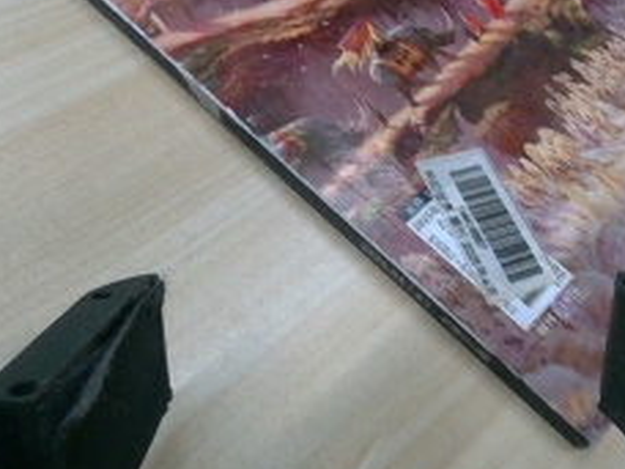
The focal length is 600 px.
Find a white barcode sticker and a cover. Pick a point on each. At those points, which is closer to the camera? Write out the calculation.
White barcode sticker: at (511, 270), depth ≈ 13.7 cm
Cover: at (535, 102), depth ≈ 16.5 cm
Comparison: 13.7 < 16.5
Answer: white barcode sticker
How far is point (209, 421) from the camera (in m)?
0.117
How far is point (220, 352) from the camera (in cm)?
12.3
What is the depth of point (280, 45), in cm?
15.8
